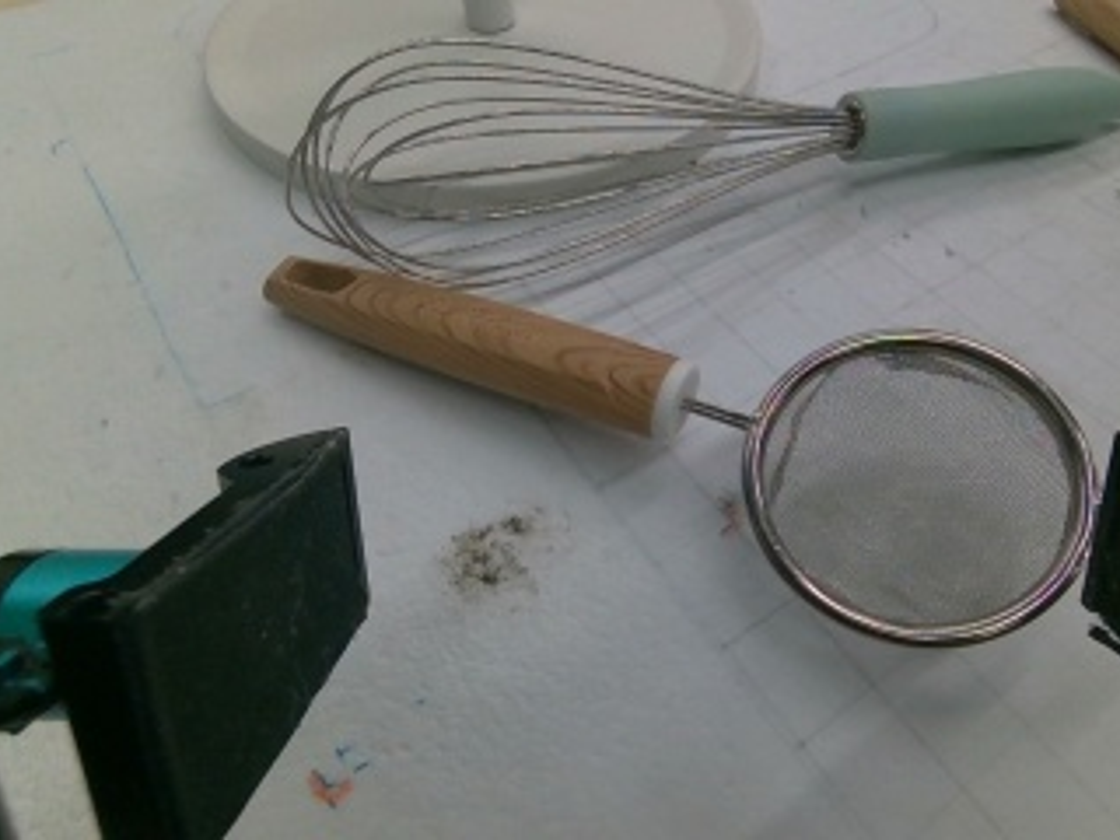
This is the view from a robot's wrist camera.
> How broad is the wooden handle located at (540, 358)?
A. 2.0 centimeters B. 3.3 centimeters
A
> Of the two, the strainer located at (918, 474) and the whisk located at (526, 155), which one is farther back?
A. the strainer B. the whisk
B
